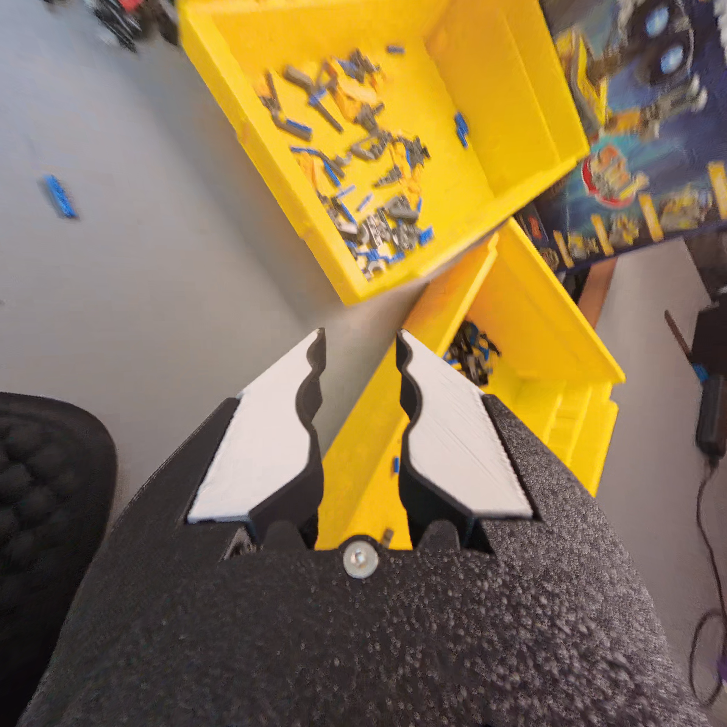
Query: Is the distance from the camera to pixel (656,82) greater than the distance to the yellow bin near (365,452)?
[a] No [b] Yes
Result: [b]
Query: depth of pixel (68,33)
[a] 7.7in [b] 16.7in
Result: [a]
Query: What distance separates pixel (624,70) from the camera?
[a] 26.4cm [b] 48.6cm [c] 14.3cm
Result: [a]
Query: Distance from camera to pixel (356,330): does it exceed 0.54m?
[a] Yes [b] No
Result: [b]
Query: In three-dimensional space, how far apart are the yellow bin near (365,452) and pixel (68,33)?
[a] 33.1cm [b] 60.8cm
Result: [a]
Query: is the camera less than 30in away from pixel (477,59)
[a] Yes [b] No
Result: [a]
